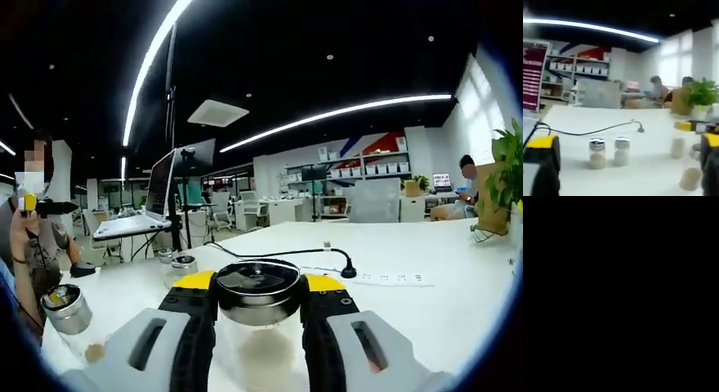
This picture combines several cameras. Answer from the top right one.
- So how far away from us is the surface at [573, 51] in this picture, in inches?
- 195.1 in
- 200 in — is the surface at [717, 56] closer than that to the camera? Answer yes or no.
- Yes
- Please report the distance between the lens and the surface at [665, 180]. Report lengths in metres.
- 0.297 m
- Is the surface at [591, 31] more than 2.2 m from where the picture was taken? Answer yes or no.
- Yes
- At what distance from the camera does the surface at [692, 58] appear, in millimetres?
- 2889 mm
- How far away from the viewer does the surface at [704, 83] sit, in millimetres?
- 966 mm
